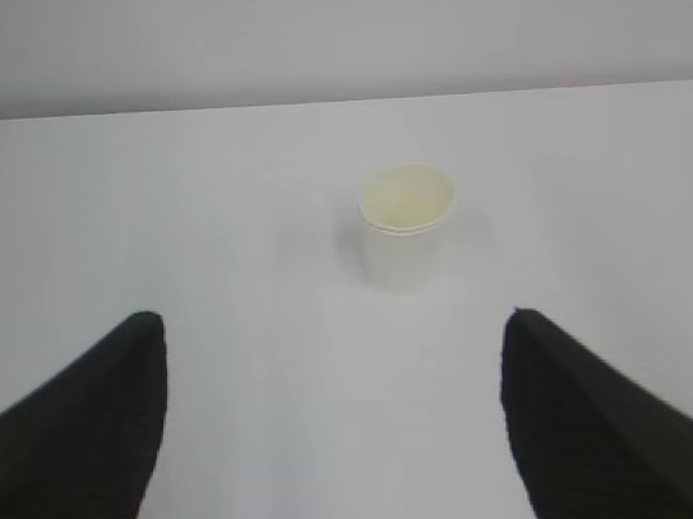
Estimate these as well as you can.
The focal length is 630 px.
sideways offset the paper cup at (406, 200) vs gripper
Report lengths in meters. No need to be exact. 0.06 m to the right
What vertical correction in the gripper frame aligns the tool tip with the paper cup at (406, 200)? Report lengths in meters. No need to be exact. 0.11 m down
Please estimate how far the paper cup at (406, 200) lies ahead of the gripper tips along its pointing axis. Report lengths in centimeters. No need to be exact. 36 cm
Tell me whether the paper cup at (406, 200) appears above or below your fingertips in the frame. above
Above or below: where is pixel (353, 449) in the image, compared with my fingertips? below
